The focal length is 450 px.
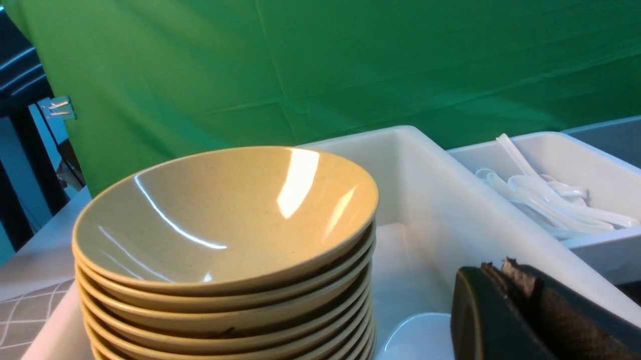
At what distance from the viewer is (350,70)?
68.2 centimetres

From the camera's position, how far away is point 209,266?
0.386 m

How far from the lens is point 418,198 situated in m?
0.616

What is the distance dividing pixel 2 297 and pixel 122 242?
20.56 inches

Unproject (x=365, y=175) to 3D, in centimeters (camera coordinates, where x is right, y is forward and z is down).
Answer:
(3.5, 36.3, -0.8)

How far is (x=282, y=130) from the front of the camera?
0.715 meters

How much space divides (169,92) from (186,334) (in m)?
0.503

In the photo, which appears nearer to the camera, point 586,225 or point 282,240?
point 282,240

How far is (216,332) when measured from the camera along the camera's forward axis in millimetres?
257

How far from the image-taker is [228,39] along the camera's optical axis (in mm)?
654

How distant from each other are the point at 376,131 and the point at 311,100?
110 mm

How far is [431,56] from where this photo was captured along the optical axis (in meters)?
0.679

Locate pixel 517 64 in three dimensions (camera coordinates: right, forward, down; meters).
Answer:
(0.295, 0.690, -0.184)

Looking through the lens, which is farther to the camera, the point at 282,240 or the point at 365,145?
the point at 365,145

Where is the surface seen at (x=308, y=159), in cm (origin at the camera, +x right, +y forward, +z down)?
(-1.3, 42.0, -2.4)

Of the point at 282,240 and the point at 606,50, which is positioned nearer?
the point at 282,240

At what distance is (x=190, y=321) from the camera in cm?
24.8

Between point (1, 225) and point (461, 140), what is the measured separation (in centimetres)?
102.4

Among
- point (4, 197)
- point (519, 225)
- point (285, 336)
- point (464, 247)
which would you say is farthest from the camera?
point (4, 197)

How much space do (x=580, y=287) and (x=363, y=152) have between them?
1.346 feet

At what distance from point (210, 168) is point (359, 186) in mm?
155

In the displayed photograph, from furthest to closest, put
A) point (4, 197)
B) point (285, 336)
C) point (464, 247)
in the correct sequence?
1. point (4, 197)
2. point (464, 247)
3. point (285, 336)

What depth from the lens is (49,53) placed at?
64.8 centimetres
